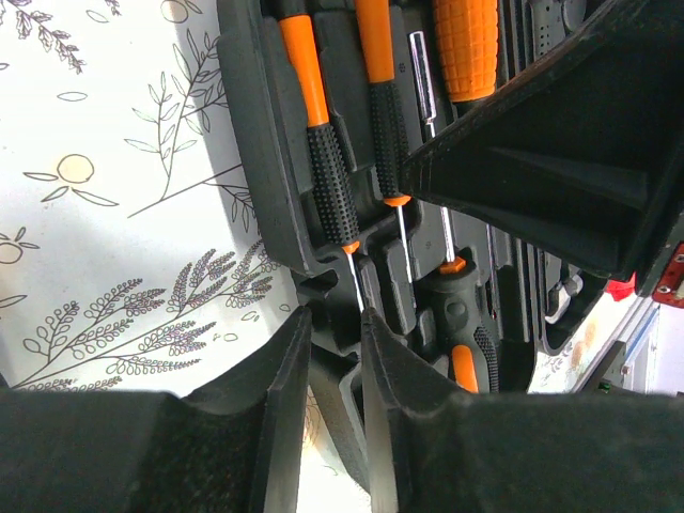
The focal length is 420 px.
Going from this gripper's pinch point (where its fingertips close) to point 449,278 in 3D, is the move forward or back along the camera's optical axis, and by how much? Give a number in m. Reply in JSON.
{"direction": "forward", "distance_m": 0.043}

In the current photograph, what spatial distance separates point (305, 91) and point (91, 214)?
0.073 m

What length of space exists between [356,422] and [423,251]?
0.076 metres

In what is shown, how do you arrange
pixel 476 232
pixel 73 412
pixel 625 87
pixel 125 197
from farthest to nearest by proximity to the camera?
1. pixel 476 232
2. pixel 125 197
3. pixel 625 87
4. pixel 73 412

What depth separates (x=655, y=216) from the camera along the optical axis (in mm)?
101

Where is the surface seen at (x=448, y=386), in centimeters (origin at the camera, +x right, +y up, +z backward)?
(2.0, -2.4, -7.9)

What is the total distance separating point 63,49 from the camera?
0.107 metres

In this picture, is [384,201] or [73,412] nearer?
[73,412]

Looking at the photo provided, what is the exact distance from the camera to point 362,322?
127mm

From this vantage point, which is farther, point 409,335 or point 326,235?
point 409,335

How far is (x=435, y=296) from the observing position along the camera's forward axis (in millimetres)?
191

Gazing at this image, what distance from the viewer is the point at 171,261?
0.133m

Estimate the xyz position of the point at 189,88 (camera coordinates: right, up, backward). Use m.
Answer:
(-0.049, 0.055, -0.130)

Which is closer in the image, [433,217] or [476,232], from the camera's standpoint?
[433,217]

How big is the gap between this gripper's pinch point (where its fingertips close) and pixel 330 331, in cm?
0.7

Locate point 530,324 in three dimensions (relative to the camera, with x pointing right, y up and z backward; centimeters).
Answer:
(11.3, -3.8, -25.1)

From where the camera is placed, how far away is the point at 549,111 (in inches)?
4.42

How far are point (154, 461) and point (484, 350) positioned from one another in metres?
0.202

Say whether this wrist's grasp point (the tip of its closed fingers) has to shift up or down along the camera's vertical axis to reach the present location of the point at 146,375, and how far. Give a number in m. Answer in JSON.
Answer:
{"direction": "down", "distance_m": 0.018}

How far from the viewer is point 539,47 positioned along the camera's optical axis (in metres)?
0.243

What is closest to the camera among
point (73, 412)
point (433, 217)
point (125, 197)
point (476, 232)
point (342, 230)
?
point (73, 412)

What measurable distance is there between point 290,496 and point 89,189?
9.6 cm

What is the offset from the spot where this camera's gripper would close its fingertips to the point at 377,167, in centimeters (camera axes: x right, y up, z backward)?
(1.6, 5.4, -0.5)

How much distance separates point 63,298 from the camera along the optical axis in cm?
11.4

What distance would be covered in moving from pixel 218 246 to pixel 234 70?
0.057 m

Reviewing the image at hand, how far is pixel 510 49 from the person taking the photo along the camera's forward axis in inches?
8.14

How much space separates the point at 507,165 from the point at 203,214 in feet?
0.324
